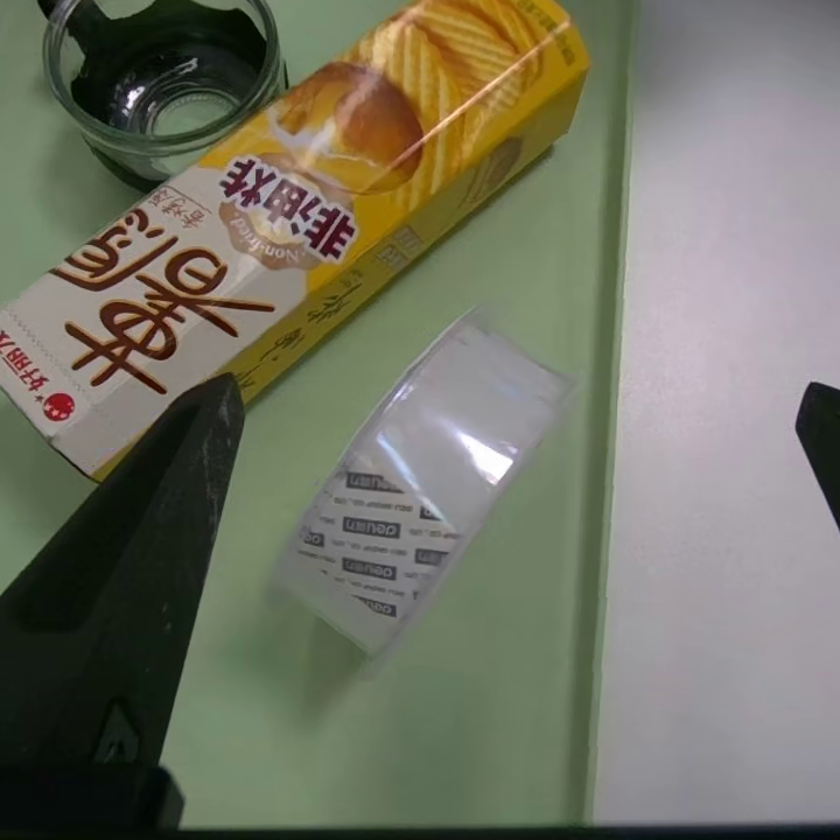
- With pixel columns counted from the left edge, is the dish at (158, 76)'s column minus the centre column negative or positive?
- negative
- Does the dish at (158, 76) come after or before the image centre in a left-to-right scan?
- before
